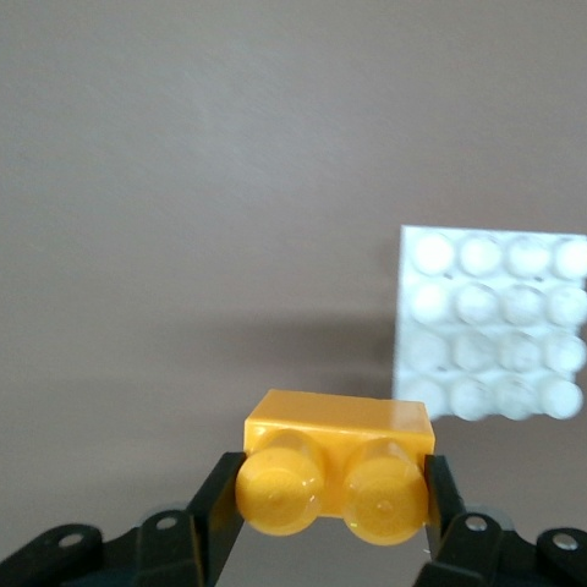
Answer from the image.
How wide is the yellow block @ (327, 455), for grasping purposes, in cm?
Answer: 5.2 centimeters
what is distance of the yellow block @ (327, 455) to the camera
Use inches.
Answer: 5.9 inches
